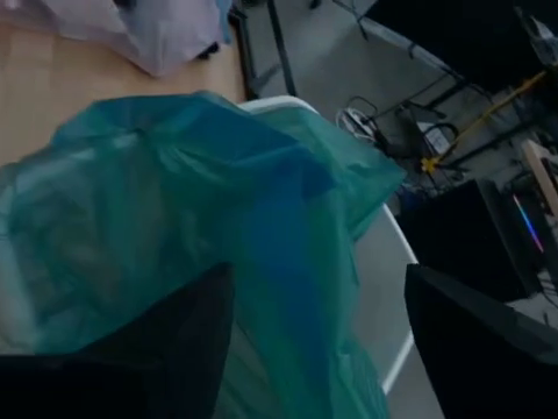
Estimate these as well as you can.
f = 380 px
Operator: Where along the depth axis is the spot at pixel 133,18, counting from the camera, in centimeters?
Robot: 55.5
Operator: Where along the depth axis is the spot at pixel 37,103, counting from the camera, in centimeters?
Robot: 48.2
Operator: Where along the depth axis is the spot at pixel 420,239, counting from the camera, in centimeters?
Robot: 210.2
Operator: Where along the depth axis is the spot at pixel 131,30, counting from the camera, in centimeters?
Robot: 56.7
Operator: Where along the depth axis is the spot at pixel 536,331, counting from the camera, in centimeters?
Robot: 6.1
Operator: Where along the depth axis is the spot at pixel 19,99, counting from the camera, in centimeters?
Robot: 46.8
